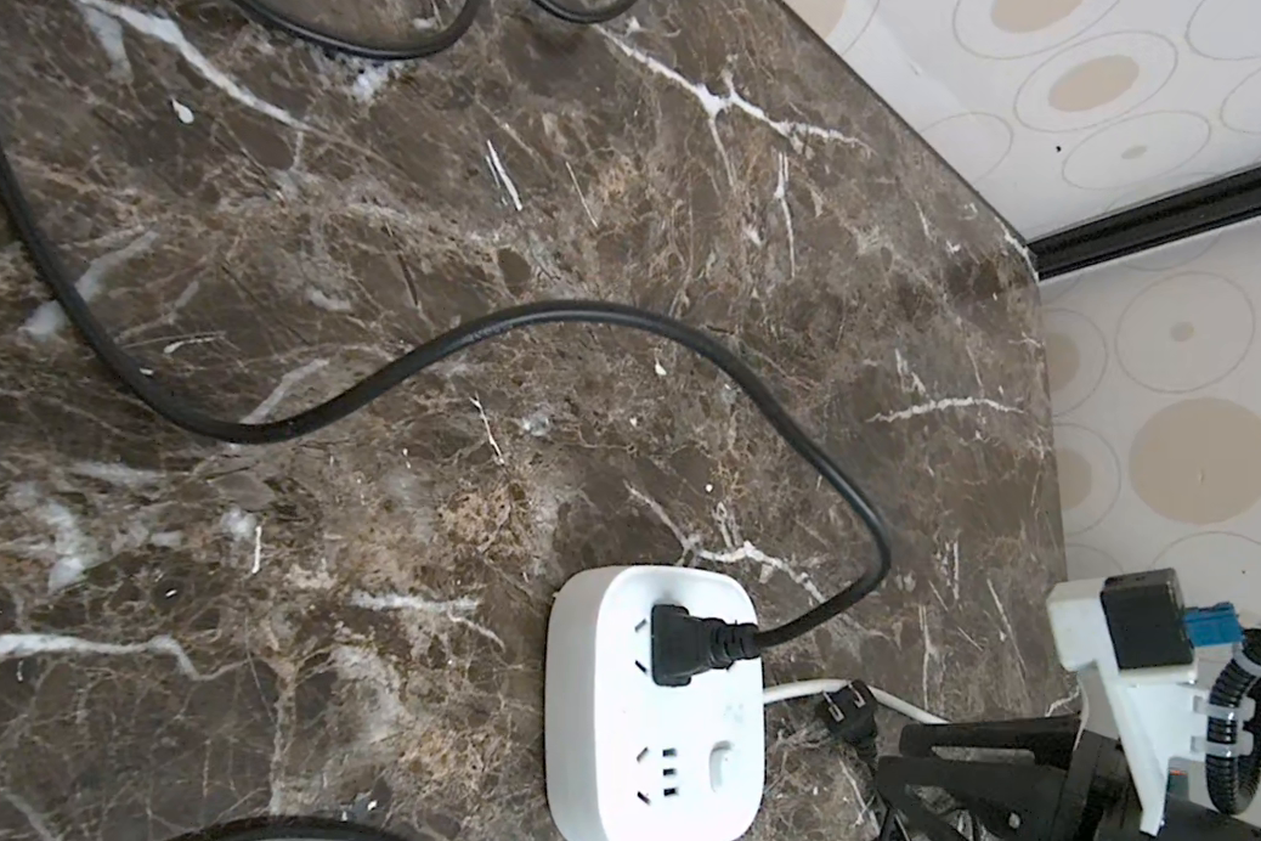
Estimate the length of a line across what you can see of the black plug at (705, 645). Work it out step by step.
Physical size ≈ 3.9 cm
Endpoints: (650, 645), (755, 645)
Size in pixels = 755 - 650 = 105 px
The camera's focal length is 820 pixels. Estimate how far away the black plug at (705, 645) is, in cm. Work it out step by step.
Distance from the camera = focal length × physical size / size in pixels = 820 × 3.9 / 105 = 30.5 cm
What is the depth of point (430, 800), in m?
0.260
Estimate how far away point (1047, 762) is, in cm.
37.5
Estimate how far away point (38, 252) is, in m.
0.202
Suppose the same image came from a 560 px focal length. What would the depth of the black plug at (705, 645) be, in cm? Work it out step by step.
Distance from the camera = focal length × physical size / size in pixels = 560 × 3.9 / 105 = 20.8 cm
